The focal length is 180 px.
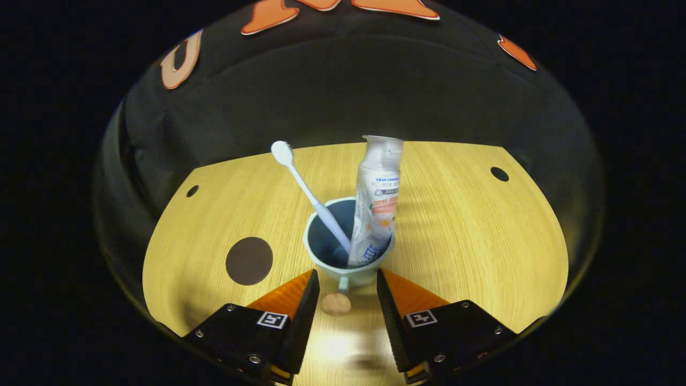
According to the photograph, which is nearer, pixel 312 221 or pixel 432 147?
pixel 312 221

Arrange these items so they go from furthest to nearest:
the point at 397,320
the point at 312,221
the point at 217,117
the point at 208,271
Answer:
the point at 217,117 → the point at 208,271 → the point at 312,221 → the point at 397,320

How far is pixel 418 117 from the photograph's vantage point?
0.323m

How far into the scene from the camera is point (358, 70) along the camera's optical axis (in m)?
0.241

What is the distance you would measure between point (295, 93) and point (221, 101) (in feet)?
0.700

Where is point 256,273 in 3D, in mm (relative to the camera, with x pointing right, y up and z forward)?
(-126, -125, 201)

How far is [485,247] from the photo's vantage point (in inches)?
7.21

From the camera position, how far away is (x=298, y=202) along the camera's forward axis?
293 mm

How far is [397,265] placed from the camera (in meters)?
0.196

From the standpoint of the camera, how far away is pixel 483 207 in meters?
0.234

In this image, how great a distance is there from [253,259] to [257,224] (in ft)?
0.240

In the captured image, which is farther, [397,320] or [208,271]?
[208,271]

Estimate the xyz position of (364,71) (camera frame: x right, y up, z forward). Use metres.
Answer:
(0.040, 0.274, 0.242)

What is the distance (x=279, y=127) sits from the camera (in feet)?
1.236

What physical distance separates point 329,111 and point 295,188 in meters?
0.207

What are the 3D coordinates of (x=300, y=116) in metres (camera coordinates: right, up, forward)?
(-0.102, 0.215, 0.348)

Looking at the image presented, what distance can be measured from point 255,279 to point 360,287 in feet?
0.484

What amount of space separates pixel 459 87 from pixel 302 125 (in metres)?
0.383

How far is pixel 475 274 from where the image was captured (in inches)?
6.30

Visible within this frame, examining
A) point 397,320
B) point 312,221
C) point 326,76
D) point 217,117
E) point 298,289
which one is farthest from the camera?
point 217,117

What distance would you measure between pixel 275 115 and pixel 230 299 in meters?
0.436

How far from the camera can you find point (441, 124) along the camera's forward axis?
32.7 cm

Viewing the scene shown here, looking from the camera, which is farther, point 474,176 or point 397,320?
point 474,176
